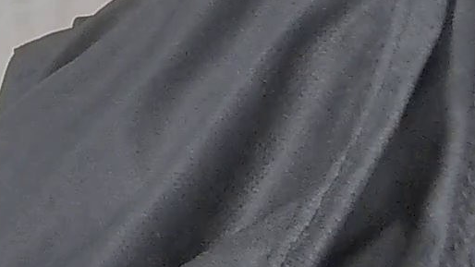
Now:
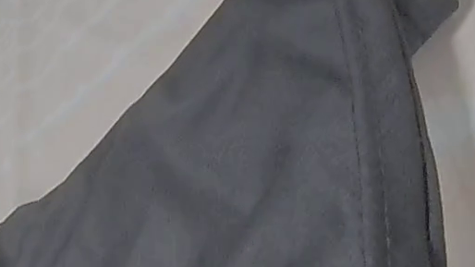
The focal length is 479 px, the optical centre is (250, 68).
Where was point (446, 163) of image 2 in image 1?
out of view
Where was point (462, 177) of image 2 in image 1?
out of view
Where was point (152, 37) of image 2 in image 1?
out of view
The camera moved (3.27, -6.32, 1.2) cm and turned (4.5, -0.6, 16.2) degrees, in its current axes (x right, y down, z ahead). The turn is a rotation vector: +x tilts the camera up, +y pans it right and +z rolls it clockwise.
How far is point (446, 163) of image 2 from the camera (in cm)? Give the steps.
Match in image 1: out of view, so can't triangulate
Depth by eye ≈ 12.0 cm
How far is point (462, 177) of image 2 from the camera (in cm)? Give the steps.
Match in image 1: out of view, so can't triangulate
Depth by eye ≈ 11.5 cm
